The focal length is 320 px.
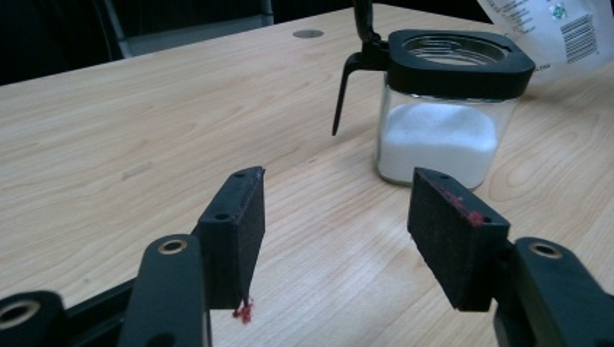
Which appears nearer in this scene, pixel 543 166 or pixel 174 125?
pixel 543 166

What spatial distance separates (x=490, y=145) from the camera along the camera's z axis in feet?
0.599

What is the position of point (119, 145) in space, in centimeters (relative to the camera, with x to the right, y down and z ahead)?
(-15.7, -2.4, 26.2)

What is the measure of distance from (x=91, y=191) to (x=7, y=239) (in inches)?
1.96

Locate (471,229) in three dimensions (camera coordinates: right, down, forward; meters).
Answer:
(0.036, 0.012, 0.069)

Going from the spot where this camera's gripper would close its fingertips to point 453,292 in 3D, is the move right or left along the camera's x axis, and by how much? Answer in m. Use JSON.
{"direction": "right", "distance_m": 0.026}

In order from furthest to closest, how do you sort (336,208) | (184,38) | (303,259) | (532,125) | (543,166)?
(184,38)
(532,125)
(543,166)
(336,208)
(303,259)

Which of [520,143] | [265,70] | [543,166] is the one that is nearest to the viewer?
[543,166]

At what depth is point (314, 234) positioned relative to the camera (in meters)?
0.182

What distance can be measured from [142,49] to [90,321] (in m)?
1.675

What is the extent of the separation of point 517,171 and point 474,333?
134 millimetres

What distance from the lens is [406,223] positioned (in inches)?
7.34

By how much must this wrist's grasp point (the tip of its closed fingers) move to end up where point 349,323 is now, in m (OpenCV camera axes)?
(0.010, 0.060, 0.028)

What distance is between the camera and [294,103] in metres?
0.312

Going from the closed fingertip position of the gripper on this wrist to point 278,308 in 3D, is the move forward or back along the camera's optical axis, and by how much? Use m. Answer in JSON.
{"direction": "forward", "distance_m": 0.035}

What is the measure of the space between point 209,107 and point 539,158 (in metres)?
0.286

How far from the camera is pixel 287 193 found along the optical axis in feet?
0.690

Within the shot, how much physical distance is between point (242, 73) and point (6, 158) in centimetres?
23.3

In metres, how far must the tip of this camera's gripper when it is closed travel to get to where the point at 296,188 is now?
0.102

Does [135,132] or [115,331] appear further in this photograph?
[135,132]

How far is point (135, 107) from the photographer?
314 millimetres

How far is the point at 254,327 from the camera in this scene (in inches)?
5.57

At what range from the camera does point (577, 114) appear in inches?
11.00

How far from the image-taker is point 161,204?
0.206m

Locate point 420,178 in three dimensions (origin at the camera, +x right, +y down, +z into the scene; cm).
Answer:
(3.4, 0.1, 9.4)

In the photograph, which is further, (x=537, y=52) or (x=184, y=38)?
(x=184, y=38)

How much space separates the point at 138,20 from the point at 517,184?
5.501ft
